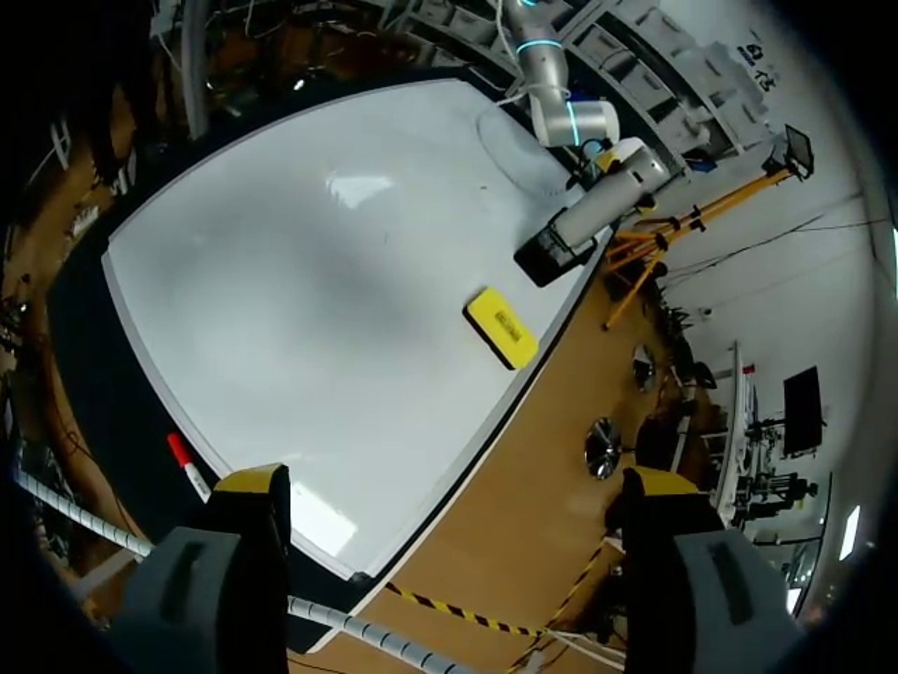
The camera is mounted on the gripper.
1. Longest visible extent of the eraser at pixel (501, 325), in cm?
About 11.3 cm
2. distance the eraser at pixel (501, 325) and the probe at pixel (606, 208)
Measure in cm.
About 20.5 cm
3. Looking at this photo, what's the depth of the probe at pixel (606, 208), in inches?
About 11.9 in
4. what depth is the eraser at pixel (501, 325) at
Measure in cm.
About 38.1 cm
